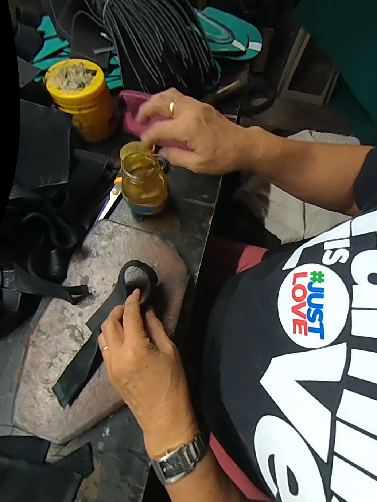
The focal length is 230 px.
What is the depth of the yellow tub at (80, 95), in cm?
41.3
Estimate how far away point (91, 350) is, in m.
0.28
